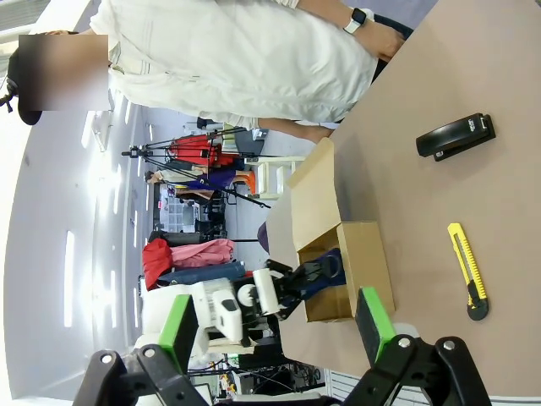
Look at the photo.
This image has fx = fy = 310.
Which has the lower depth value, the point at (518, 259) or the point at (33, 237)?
the point at (518, 259)
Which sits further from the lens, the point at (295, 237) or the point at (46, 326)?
the point at (46, 326)
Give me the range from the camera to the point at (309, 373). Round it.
2.9 metres
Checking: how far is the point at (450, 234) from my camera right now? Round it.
0.4 metres
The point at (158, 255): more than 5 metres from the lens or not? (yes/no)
no
